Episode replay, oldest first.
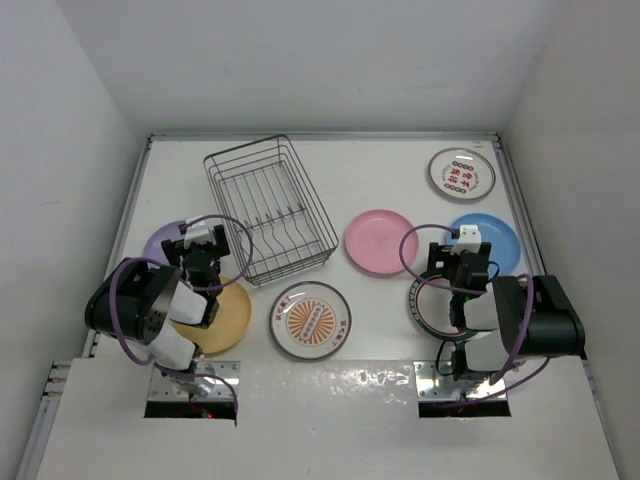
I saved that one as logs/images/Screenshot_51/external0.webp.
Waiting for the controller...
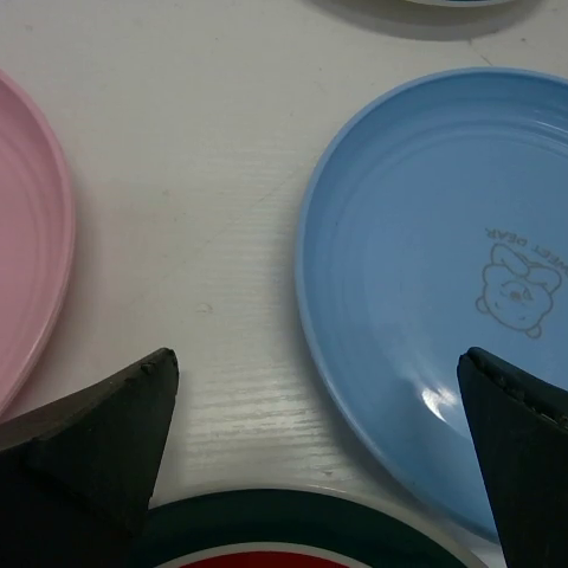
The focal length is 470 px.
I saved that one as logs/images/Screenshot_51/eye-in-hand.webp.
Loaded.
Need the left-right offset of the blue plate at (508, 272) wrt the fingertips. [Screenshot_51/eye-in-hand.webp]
8.5 cm to the right
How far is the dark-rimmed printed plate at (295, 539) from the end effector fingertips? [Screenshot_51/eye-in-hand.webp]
5.8 cm
